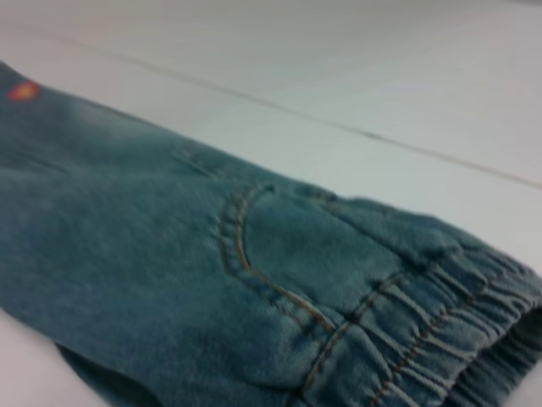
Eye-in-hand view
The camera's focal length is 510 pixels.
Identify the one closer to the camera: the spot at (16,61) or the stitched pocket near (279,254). The stitched pocket near (279,254)
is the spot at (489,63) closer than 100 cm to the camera Yep
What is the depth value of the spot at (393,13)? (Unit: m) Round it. 0.73 m
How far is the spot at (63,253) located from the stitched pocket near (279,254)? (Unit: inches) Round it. 5 in
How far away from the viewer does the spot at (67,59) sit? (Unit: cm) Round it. 53 cm
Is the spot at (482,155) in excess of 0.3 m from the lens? Yep
